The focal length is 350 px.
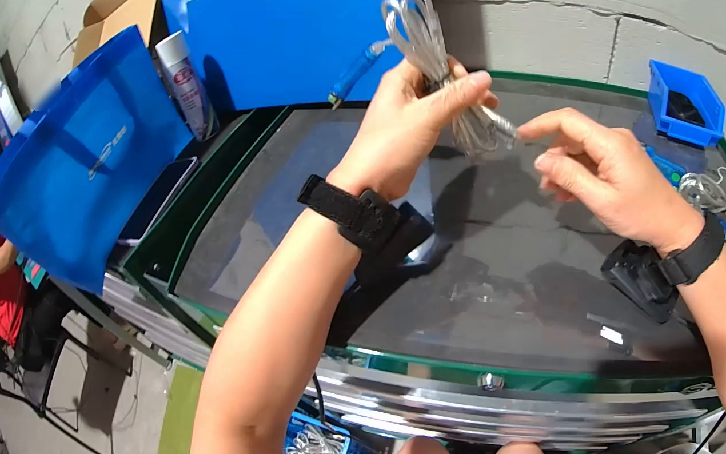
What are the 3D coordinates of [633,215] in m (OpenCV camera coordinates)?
(0.170, -0.009, 0.175)

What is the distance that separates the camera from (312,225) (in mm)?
229

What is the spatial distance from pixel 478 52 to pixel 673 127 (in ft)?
1.089

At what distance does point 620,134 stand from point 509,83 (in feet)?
1.170

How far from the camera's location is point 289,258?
0.228 m

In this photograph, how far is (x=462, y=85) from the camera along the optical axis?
21.0cm

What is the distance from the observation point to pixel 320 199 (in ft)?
0.743

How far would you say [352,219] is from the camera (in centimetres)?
22.0

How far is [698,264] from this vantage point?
0.147 m

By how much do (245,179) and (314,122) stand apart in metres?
0.142

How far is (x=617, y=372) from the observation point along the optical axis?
0.628ft

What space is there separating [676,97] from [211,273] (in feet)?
2.199

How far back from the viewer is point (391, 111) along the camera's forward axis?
21.6 centimetres

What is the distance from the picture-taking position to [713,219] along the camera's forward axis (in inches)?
5.89

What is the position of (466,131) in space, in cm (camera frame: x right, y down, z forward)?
(7.4, -7.1, 24.4)

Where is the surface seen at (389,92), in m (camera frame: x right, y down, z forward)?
(0.014, -0.089, 0.223)
